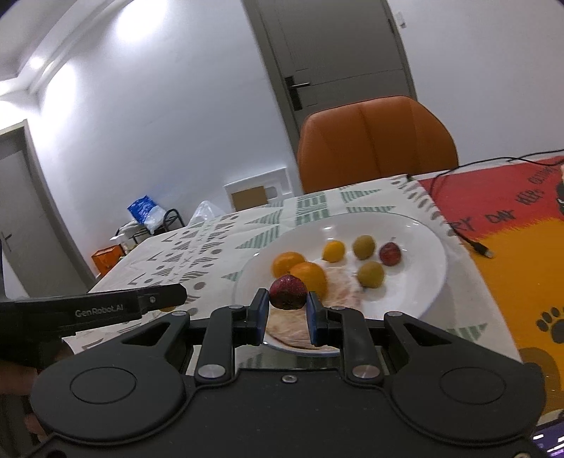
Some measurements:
excess range of the point at [128, 219] relative to the point at [409, 374] ... 1.99 metres
depth at the point at [149, 198] ... 1.93 metres
the point at [144, 216] z-depth ... 1.80 metres
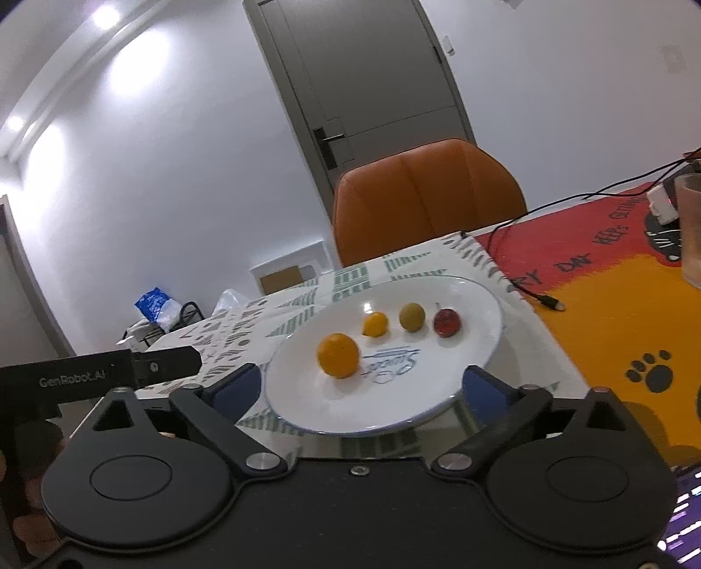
depth at the point at [141, 137] ... 1.50 metres
the point at [292, 283] z-depth ... 1.81 metres
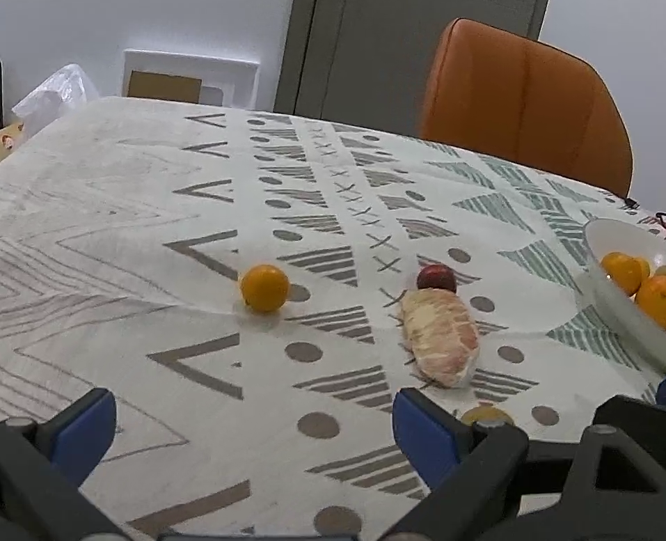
depth at the point at [167, 443] ... 0.18 metres
the point at [659, 216] z-depth ... 0.66 metres
